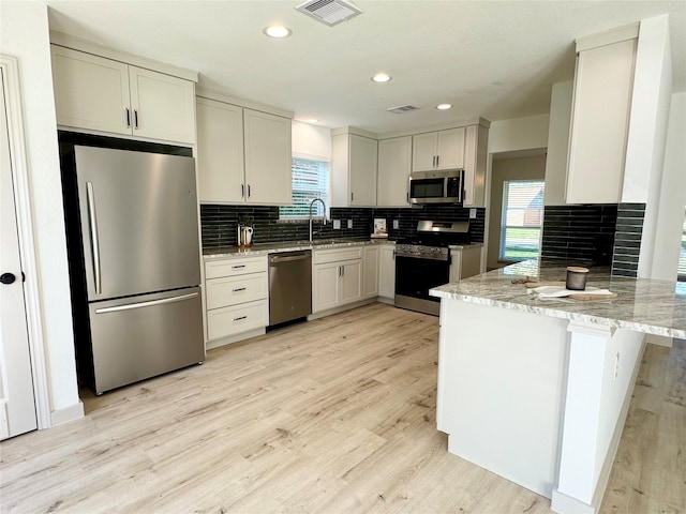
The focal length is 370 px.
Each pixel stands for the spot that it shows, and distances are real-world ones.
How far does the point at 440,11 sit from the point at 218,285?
2.63m

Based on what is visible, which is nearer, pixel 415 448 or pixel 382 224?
pixel 415 448

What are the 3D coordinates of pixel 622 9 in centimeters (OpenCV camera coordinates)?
(149, -132, 197)

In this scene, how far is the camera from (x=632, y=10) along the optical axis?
1976 mm

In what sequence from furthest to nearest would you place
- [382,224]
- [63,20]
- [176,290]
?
[382,224] > [176,290] > [63,20]

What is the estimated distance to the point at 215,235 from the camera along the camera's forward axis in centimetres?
385

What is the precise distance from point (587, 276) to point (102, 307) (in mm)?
3131

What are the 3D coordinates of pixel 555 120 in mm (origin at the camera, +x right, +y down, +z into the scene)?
(1751, -1125, 3041)

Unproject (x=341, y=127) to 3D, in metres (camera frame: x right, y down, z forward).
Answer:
(-0.02, -1.69, 4.85)

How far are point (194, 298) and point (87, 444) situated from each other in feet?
3.84

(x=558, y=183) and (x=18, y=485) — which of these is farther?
(x=558, y=183)

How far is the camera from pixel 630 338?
7.05 feet

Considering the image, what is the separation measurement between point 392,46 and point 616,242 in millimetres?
1901

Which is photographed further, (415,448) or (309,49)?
(309,49)

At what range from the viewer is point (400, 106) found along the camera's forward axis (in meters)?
3.82

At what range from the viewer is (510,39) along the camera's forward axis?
2.30 m

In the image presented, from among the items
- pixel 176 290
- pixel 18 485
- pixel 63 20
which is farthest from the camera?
pixel 176 290

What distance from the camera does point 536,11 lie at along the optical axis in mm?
1986

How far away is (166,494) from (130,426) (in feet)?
2.29

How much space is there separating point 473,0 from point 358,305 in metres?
3.70

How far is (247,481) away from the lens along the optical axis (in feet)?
5.77

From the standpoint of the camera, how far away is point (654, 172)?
236cm

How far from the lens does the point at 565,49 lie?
8.02 feet
